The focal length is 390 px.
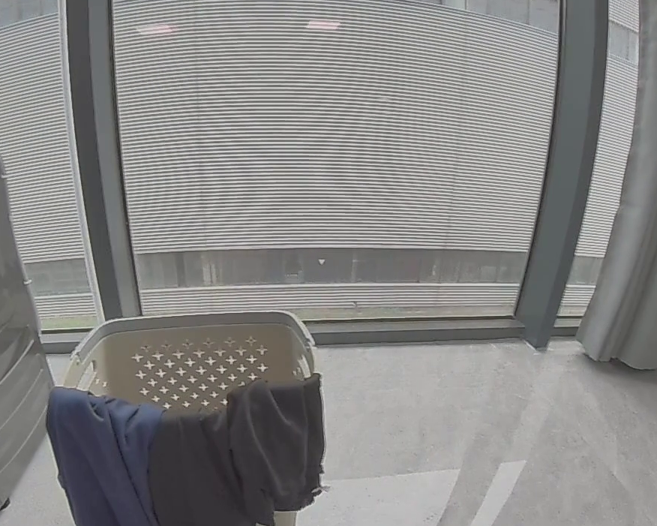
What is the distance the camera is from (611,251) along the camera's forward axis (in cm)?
125.8

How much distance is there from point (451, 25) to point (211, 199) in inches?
37.31

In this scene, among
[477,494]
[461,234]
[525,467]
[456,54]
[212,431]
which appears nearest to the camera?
[212,431]

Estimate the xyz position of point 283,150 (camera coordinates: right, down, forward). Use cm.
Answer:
(-13.1, -35.0, 120.1)

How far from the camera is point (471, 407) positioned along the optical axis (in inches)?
40.70

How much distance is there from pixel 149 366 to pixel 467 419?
0.82m

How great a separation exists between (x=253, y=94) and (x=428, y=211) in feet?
2.22

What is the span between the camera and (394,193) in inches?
51.47

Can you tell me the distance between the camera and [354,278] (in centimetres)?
137.1

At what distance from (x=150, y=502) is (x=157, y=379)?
29.3 cm

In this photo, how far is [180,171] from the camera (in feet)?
3.79

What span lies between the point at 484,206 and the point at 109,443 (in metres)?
1.35

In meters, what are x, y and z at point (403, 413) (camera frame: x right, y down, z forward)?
(0.211, 0.397, 0.994)

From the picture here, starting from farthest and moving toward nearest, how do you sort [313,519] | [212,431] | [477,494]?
[477,494]
[313,519]
[212,431]

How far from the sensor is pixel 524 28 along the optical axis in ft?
3.98

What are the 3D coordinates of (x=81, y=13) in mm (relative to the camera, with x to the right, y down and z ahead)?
(-603, -687, 825)

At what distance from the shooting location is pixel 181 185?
116.9 cm

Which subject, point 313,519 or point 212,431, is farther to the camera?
point 313,519

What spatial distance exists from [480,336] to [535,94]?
2.935 ft

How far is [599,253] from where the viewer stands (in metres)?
1.45

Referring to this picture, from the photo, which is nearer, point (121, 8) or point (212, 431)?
point (212, 431)

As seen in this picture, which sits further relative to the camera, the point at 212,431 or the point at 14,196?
the point at 14,196

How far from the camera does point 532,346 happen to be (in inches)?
55.96
